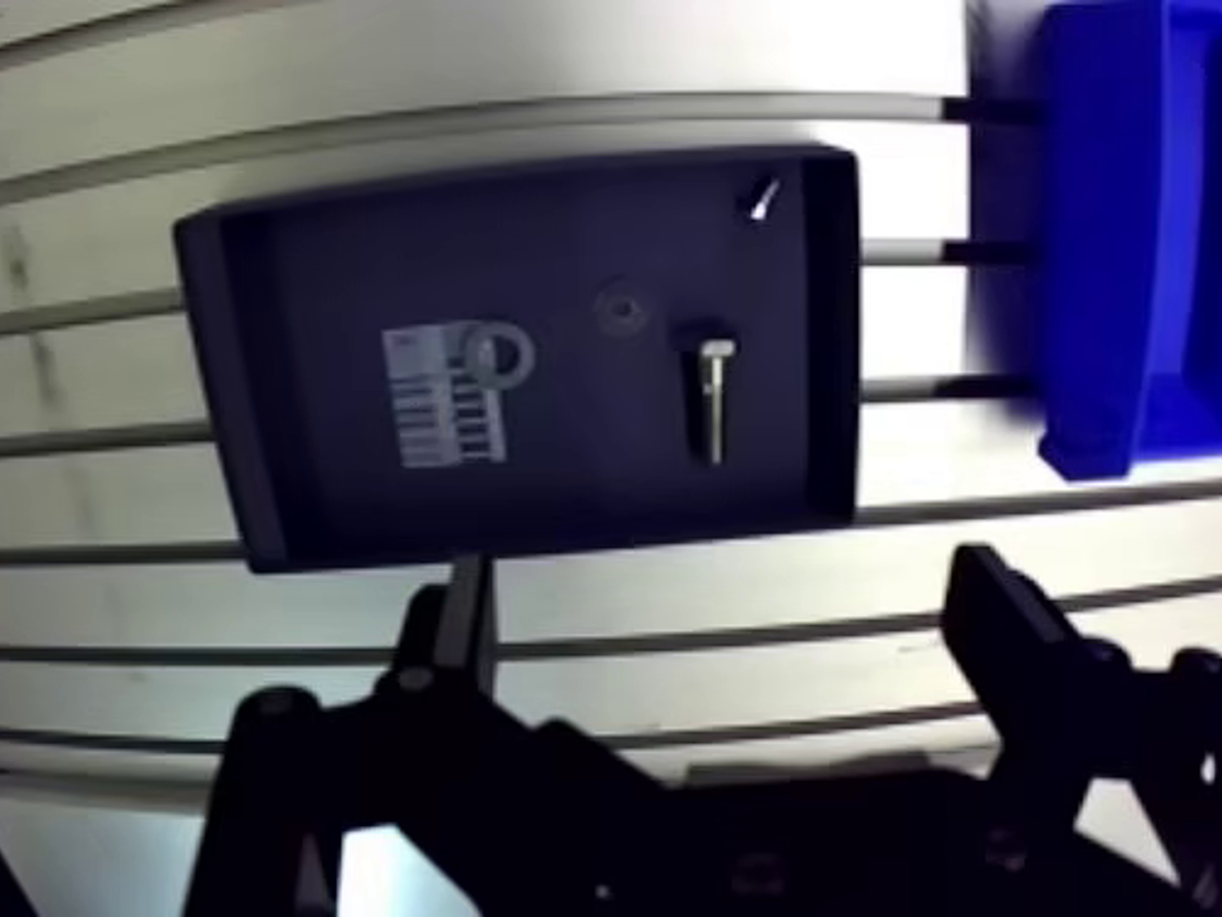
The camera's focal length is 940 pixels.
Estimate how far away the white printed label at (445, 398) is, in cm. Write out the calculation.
Physical size ≈ 4.9 cm
Opposite edges: (435, 325), (455, 465)
Size in the image = sqrt((455 - 435)^2 + (465 - 325)^2) = 141 px
Distance from the camera = focal length * physical size / size in the image = 940 * 4.9 / 141 = 32.7 cm
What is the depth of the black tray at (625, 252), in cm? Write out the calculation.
Physical size ≈ 21.0 cm
Opposite edges: (205, 386), (857, 332)
Size in the image = sqrt((857 - 205)^2 + (386 - 332)^2) = 654 px
Distance from the camera = focal length * physical size / size in the image = 940 * 21.0 / 654 = 30.2 cm
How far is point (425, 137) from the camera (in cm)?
28.6
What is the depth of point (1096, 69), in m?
0.24
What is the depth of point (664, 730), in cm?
37.9
